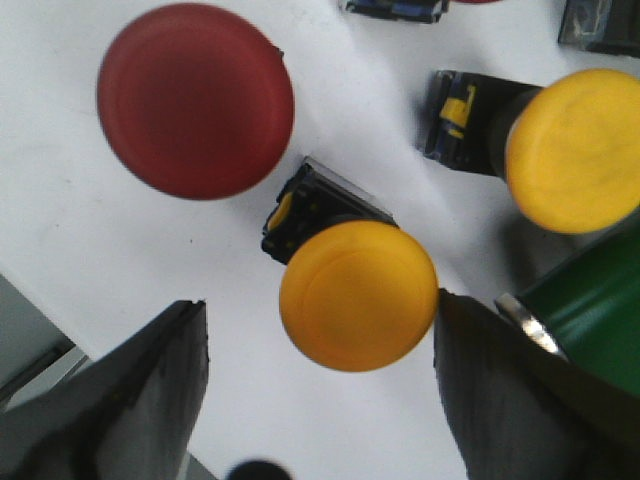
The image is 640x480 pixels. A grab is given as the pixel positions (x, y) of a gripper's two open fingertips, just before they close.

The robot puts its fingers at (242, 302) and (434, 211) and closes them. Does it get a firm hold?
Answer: Yes

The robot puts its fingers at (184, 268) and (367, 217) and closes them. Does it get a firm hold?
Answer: No

